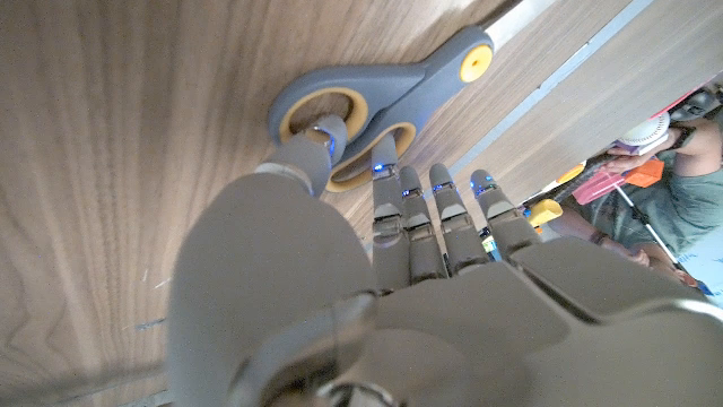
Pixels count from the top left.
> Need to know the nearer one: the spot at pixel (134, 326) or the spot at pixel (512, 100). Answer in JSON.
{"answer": "spot at pixel (512, 100)"}
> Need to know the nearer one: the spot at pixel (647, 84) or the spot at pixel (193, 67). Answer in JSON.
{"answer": "spot at pixel (193, 67)"}
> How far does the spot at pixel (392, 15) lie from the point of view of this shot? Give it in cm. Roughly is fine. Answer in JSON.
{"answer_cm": 9}
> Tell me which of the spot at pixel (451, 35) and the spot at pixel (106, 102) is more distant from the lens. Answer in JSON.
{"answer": "spot at pixel (451, 35)"}
